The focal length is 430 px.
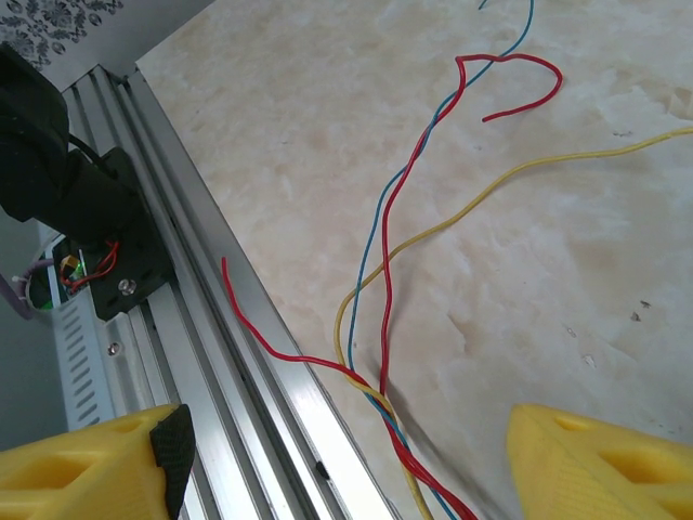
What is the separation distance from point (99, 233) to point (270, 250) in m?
0.159

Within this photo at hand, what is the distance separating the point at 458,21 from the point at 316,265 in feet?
0.795

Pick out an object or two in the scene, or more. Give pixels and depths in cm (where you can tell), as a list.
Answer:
- aluminium rail (207, 326): 30.3 cm
- twisted strands (378, 398)

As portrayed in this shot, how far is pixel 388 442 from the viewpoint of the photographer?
0.223 m

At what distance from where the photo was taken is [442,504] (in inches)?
7.33

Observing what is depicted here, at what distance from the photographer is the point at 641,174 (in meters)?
0.240

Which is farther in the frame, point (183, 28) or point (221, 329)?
point (183, 28)

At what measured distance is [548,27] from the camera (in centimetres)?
31.5

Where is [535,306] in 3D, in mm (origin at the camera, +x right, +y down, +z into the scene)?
(101, 22, 228)

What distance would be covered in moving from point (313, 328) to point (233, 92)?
278 millimetres

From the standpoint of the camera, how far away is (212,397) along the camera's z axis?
27.3 centimetres

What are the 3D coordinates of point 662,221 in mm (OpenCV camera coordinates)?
(168, -23, 224)

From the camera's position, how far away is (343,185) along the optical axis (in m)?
0.315

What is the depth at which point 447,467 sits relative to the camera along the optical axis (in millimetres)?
208

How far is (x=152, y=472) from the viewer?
0.077m

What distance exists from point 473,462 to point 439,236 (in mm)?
130

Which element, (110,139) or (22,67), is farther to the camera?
(110,139)
